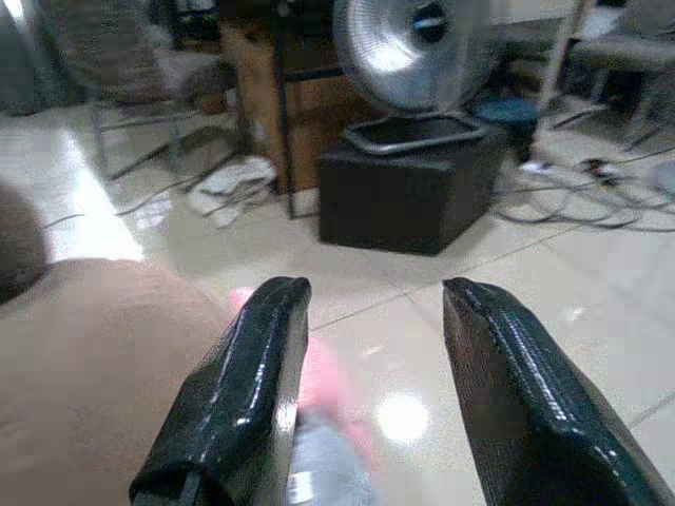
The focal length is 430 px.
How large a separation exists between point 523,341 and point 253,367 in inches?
1.66

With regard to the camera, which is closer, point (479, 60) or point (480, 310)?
point (480, 310)

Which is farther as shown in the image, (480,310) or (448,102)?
(448,102)

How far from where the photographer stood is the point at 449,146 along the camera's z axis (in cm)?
113.3

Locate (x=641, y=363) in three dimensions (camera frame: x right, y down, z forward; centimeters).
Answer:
(66.7, 24.1, 94.8)

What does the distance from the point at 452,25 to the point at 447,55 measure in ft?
0.214

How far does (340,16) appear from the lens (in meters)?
0.994

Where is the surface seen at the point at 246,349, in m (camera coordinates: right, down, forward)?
(-0.015, 0.015, 0.066)

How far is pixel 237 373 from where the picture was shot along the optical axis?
62mm

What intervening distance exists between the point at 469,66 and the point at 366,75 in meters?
0.271

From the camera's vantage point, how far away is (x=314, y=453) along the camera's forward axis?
457mm

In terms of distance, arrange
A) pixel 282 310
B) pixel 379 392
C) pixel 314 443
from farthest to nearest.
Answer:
pixel 379 392 → pixel 314 443 → pixel 282 310

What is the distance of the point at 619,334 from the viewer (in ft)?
3.291

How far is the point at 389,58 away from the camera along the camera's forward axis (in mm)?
1033

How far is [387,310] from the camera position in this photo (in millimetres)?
1062

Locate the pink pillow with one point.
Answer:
(315, 369)

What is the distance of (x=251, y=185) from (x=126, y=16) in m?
0.573

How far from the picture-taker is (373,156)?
43.22 inches
